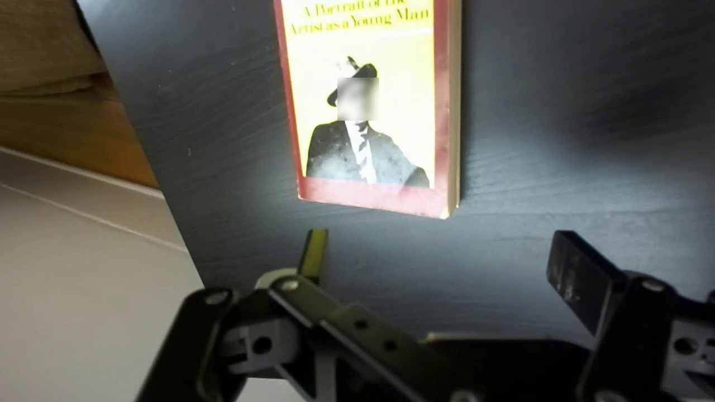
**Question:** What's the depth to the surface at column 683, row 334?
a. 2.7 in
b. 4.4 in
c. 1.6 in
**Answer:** b.

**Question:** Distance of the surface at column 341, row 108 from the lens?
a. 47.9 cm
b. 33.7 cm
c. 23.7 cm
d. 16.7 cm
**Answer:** c.

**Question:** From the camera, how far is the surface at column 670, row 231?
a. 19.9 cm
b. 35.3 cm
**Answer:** a.

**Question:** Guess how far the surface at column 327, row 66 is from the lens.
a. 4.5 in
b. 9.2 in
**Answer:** b.

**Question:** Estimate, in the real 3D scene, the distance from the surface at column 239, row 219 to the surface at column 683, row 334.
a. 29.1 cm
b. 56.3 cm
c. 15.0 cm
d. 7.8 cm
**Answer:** a.

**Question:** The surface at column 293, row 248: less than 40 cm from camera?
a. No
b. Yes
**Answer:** b.

